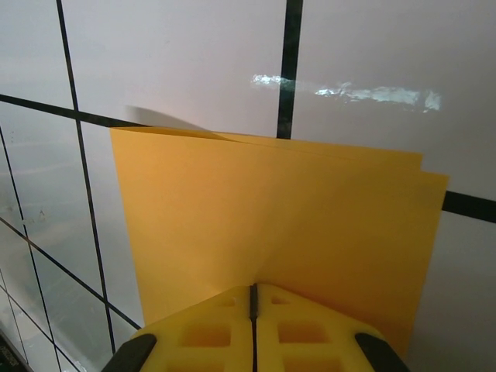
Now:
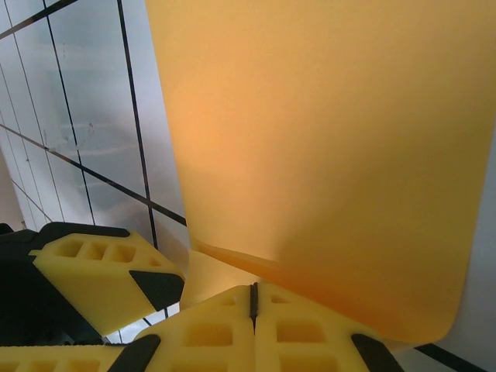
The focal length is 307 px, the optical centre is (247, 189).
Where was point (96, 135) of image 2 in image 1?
[48, 223]
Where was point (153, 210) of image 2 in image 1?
[111, 310]
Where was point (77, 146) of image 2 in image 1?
[24, 221]
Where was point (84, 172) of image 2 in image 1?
[31, 246]
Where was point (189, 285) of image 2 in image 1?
out of view
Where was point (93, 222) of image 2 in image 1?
[40, 291]
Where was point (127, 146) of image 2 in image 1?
[83, 248]
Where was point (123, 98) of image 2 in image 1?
[80, 210]
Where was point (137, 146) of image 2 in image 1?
[94, 253]
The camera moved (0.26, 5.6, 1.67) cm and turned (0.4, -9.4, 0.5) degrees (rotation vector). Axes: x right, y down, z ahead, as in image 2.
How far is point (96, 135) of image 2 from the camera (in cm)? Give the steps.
Match in image 1: (48, 223)
Lens distortion: small
Corrected for the turn = (48, 223) rotated by (-0.4, 9.4, -0.5) degrees = (113, 224)
Parallax in y = 224 - 135 = 89 px
Pixels from centre = 224 - 189 = 35 px
Depth = (focal length * move down - pixels from centre * move ahead) / parallax = (307 * 5.6 - 35 * 1.67) / 89 = (1719.2 - 58.45) / 89 = 1660.75 / 89 = 18.7 cm
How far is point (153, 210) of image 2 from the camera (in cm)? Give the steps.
Match in image 1: (111, 310)
Lens distortion: small
Corrected for the turn = (111, 310) rotated by (-0.4, 9.4, -0.5) degrees = (168, 307)
Parallax in y = 307 - 210 = 97 px
Pixels from centre = 307 - 189 = 118 px
Depth = (focal length * move down - pixels from centre * move ahead) / parallax = (307 * 5.6 - 118 * 1.67) / 97 = (1719.2 - 197.06) / 97 = 1522.14 / 97 = 15.7 cm
